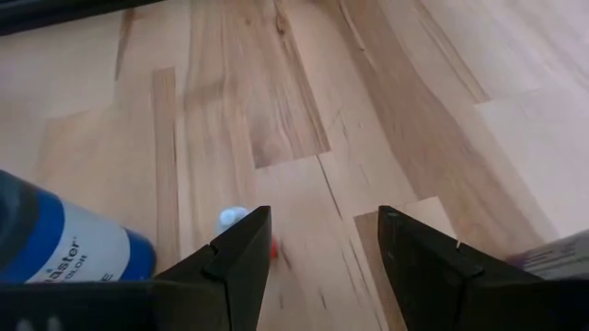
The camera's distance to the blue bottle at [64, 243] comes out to 0.095 meters.
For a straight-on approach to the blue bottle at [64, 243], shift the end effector 0.086 meters to the left and 0.001 meters down.
